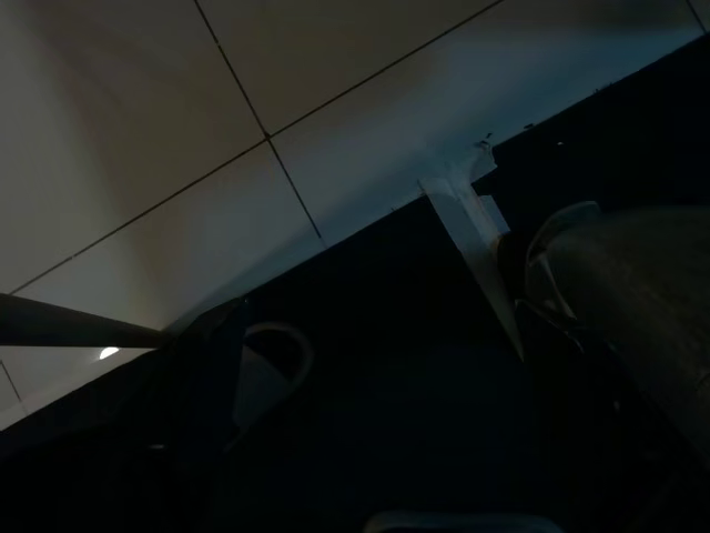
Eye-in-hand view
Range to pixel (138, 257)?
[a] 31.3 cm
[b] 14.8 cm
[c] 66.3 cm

[c]

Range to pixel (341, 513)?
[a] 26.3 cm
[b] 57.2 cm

[b]

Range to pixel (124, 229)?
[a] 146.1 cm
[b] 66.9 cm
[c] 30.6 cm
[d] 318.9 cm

[b]

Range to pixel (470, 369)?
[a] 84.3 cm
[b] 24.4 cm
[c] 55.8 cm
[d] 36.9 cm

[c]

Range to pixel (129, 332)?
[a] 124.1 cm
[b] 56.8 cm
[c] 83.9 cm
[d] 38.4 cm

[b]

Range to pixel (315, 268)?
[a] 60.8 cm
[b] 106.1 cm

[a]

